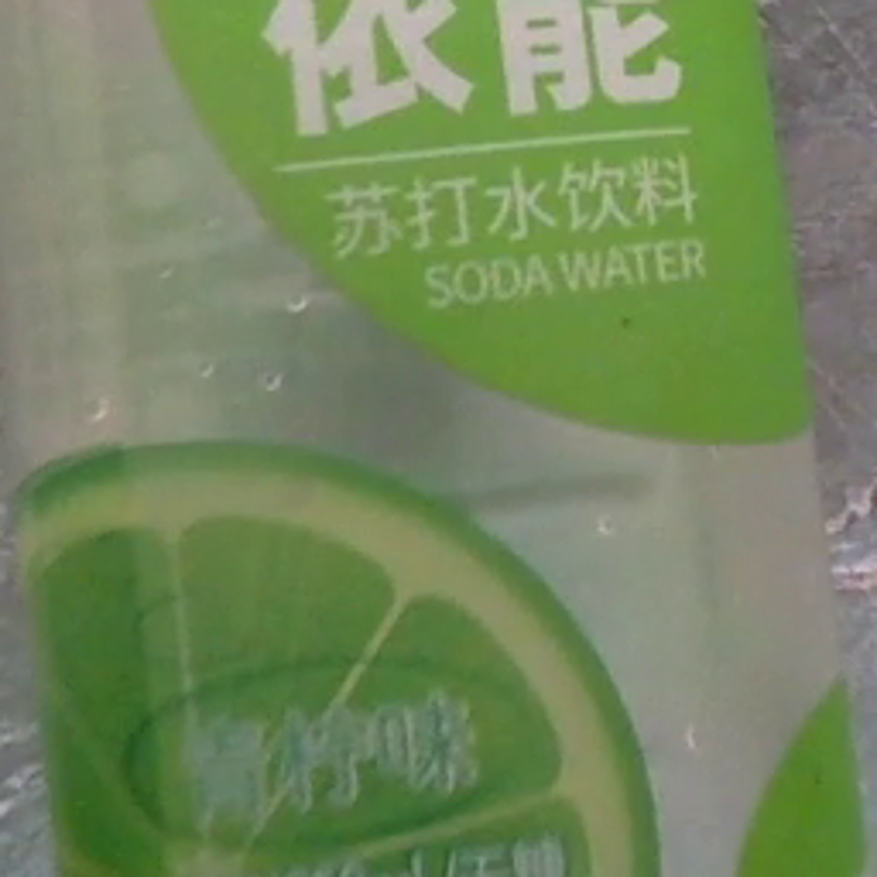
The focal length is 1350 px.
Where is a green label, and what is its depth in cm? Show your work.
Pixel: (474, 66)
Edges: (240, 180), (768, 122)
Size in pixels = √((768 − 240)² + (180 − 122)²) = 531 px
Actual size ≈ 3.5 cm
Distance from the camera = focal length × actual size / size in pixels = 1350 × 3.5 / 531 = 8.9 cm
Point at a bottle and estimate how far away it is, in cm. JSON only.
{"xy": [450, 769], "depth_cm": 8.2}
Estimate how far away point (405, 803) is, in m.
0.082
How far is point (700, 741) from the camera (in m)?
0.084
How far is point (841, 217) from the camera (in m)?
0.145
